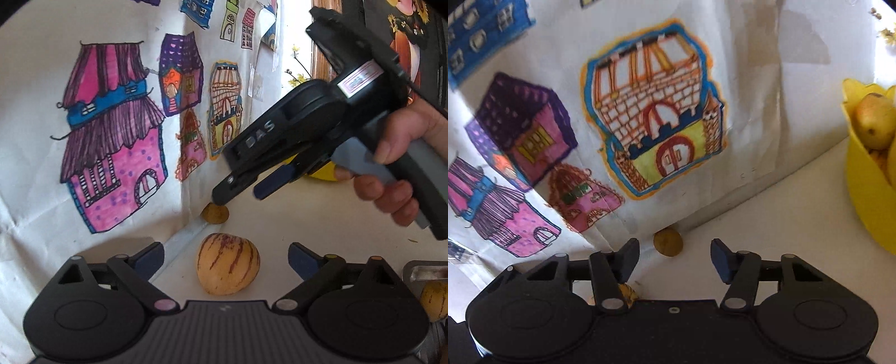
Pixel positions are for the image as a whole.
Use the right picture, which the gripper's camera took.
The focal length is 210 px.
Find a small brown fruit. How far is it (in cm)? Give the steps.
Location: (668, 242)
Endpoints: (662, 229), (675, 256)
Size in the image = √((675 − 662)² + (256 − 229)²) = 30 px
Actual size ≈ 2.8 cm
Distance = focal length × actual size / size in the image = 210 × 2.8 / 30 = 19.6 cm
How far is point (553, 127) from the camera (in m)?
0.094
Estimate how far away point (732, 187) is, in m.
0.188
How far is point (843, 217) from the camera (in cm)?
16.2
